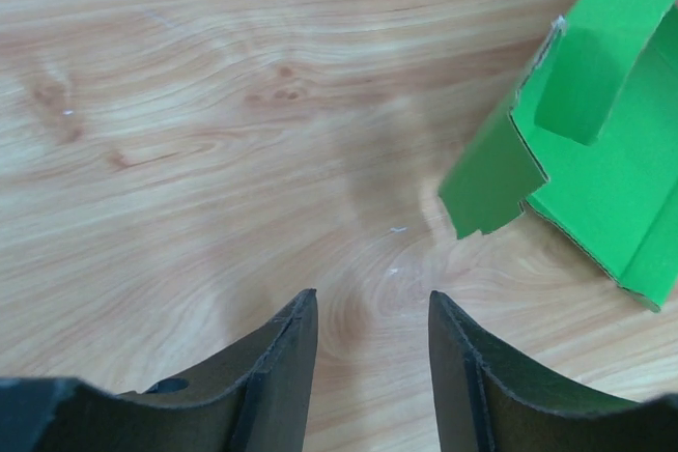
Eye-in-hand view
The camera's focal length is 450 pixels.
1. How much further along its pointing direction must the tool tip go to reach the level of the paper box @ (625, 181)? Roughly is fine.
Around 9 centimetres
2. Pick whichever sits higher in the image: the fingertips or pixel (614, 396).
The fingertips
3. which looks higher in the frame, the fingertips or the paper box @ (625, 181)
The paper box @ (625, 181)
